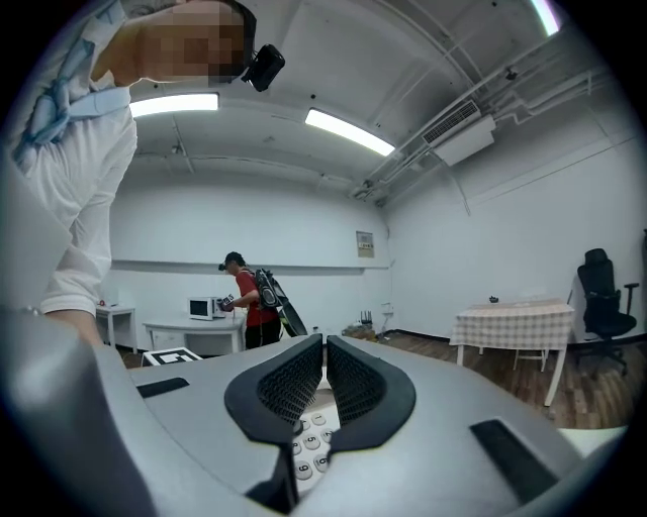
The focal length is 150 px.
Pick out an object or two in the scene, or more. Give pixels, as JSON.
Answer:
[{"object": "keypad", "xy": [311, 429]}]

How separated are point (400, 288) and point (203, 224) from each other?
11.449 feet

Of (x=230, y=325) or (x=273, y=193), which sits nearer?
(x=230, y=325)

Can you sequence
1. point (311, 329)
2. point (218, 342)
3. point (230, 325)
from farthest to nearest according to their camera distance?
point (311, 329) → point (218, 342) → point (230, 325)

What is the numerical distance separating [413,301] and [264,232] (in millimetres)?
2755

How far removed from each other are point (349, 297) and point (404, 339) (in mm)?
1241

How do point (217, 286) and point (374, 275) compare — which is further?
point (374, 275)

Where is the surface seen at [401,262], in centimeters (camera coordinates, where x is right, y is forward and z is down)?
(147.8, 276.5, 5.7)

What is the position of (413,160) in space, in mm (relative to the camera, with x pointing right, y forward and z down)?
(1408, 1973, -1576)

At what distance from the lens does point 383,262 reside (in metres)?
2.969

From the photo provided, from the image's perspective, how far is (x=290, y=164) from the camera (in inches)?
81.41

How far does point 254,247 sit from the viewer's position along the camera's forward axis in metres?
2.069

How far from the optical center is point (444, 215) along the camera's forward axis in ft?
6.562

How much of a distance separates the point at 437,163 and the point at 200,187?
378.5cm

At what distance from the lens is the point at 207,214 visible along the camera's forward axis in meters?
1.855

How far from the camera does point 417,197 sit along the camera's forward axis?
96.36 inches

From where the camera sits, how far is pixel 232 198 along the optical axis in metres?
2.027

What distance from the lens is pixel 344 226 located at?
2.740 m
